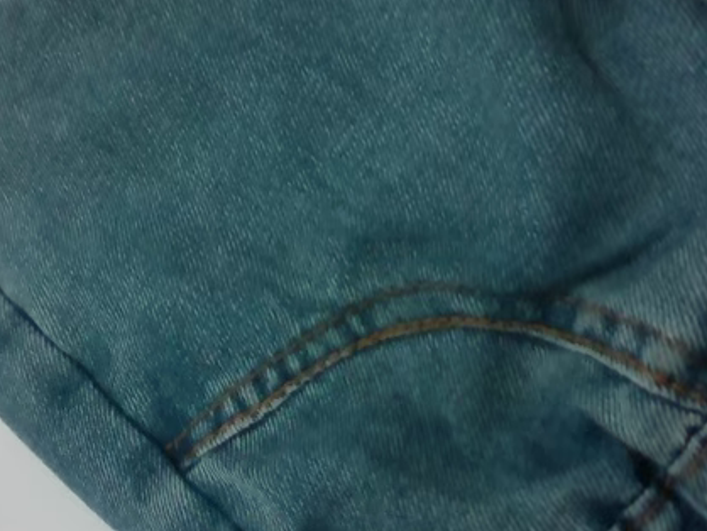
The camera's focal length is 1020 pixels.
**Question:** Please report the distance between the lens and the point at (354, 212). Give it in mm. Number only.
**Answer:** 220

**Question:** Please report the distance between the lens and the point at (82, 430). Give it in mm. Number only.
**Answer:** 240

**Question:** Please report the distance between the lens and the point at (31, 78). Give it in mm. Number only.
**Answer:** 249

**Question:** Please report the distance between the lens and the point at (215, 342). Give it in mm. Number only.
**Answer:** 229

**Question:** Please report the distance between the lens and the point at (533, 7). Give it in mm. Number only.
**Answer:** 209

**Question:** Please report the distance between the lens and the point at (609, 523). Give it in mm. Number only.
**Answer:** 193

